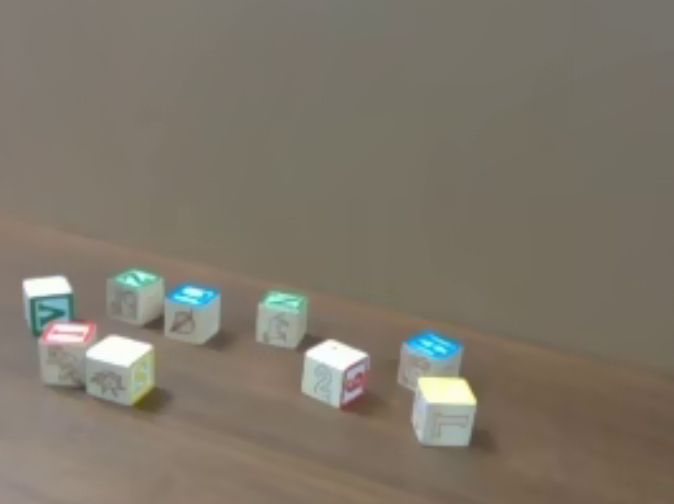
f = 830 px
Teleop here, how wide is the pale wooden cube seen at (120,378) so I can set the jaws?
3.9cm.
what depth is the pale wooden cube seen at (120,378) at
49.0cm.
